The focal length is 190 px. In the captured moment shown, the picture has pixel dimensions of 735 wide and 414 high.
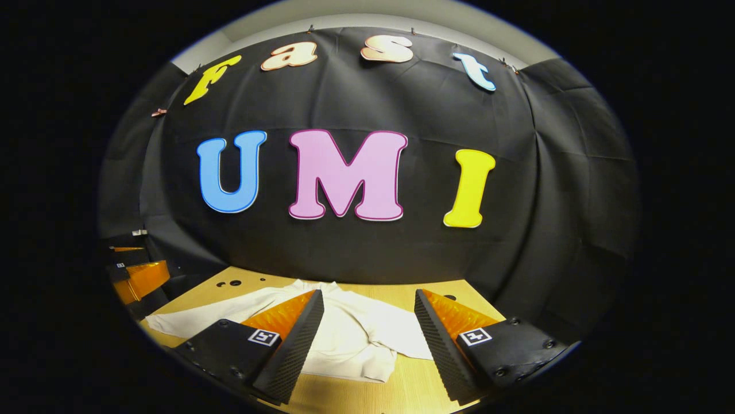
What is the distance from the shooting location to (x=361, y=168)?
0.558 meters

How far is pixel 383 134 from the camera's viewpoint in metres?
0.539

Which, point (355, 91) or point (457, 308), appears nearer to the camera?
point (457, 308)

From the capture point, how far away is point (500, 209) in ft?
2.029

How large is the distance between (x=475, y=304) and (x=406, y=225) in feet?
1.422

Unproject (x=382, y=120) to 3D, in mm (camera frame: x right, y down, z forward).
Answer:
(44, -337, 534)

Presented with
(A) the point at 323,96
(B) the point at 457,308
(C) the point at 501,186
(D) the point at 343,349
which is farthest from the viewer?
(C) the point at 501,186

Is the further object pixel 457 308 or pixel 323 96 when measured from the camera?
pixel 323 96

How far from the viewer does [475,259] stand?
0.678m

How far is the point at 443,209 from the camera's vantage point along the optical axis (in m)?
0.611

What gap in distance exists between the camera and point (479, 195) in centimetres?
60.0

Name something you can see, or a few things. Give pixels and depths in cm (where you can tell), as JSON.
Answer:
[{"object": "table", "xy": [402, 385]}, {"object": "garment", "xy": [356, 333], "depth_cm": 38.6}, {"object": "sleeve", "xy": [201, 316]}]

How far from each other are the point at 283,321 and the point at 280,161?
0.582 metres

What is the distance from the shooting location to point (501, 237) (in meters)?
0.650

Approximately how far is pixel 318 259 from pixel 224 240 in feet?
1.399

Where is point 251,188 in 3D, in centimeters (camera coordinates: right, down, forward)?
(-40.6, -9.0, 54.3)

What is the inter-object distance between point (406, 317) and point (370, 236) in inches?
13.18

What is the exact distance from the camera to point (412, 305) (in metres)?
0.546
